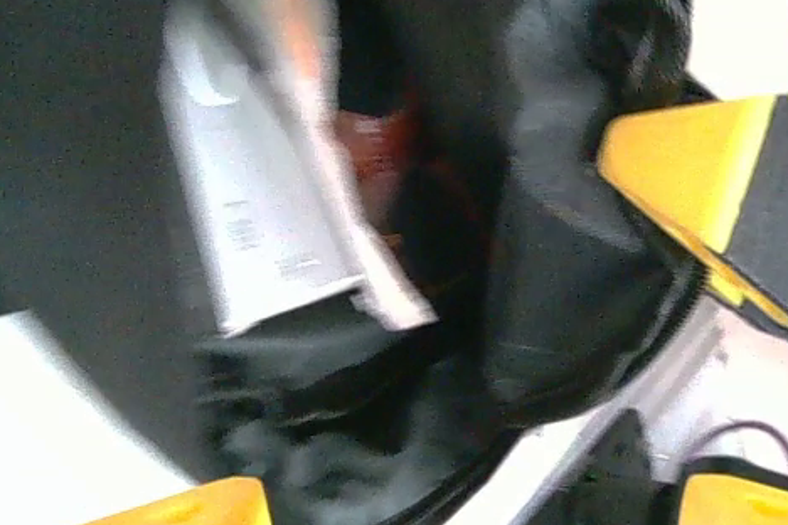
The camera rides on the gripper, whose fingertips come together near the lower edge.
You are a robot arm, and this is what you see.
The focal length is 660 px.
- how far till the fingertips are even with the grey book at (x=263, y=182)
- 16.1 cm
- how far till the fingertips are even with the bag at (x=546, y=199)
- 10.6 cm
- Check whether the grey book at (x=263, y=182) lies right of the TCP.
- no
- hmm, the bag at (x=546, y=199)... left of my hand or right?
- right
